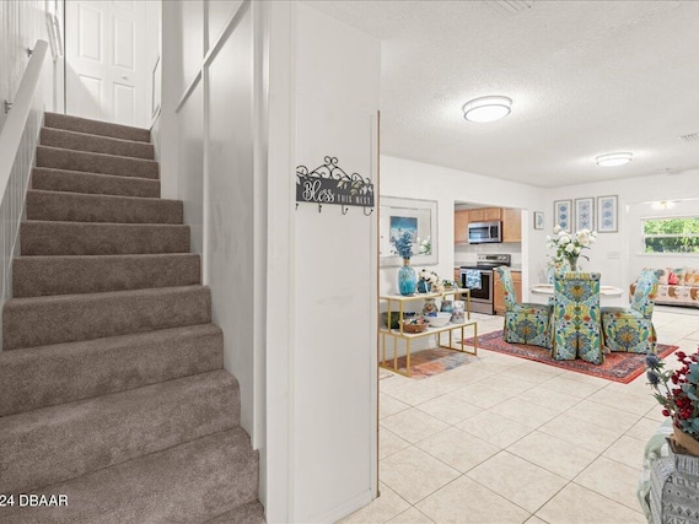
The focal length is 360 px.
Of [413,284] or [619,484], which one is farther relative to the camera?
[413,284]

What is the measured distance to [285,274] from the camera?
1605 millimetres

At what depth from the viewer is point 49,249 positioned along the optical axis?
2.21m

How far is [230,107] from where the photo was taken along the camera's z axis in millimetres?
1975

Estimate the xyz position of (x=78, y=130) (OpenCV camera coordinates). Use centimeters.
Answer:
(-258, -125, 353)

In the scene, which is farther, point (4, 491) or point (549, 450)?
point (549, 450)

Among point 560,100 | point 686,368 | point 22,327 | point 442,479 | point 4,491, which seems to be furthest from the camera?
point 560,100

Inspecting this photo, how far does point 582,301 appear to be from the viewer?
4133 mm

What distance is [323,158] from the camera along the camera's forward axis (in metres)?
1.79

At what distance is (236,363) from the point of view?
184cm

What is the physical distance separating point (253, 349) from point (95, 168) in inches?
97.4

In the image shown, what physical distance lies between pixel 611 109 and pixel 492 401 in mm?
2826

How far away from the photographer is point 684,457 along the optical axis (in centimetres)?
86

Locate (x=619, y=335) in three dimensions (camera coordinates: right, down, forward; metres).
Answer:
(3.47, 0.94, 4.51)

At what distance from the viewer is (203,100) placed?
7.82 ft

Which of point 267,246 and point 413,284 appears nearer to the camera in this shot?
point 267,246

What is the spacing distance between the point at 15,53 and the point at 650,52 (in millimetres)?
3781

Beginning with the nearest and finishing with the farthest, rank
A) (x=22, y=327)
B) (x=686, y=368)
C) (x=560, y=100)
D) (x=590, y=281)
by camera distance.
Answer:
(x=686, y=368)
(x=22, y=327)
(x=560, y=100)
(x=590, y=281)

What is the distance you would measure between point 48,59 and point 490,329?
6663mm

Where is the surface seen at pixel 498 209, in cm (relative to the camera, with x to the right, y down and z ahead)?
(314, -111, 751)

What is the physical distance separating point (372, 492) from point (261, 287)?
129 cm

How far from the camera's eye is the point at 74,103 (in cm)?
456

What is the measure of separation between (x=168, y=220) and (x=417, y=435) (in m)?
2.47
